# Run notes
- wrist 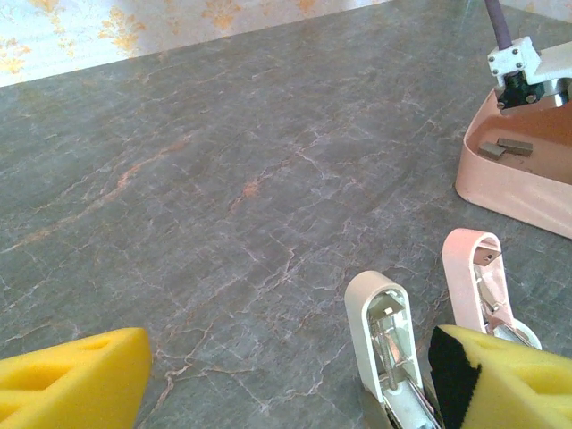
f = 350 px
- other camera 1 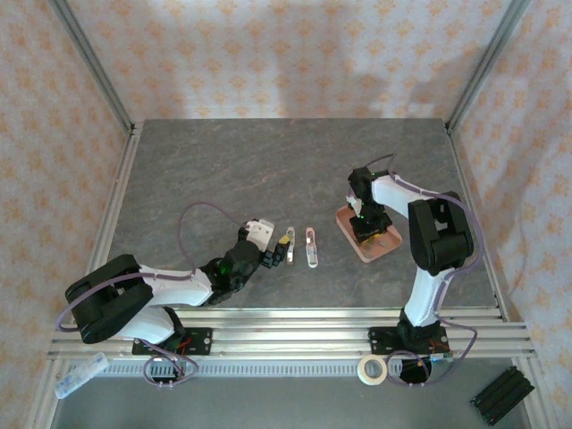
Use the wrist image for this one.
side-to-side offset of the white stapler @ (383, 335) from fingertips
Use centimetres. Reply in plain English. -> Probably 3.9 cm right.
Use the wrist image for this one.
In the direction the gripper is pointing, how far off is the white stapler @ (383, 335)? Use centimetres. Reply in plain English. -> That'd be 3.8 cm.
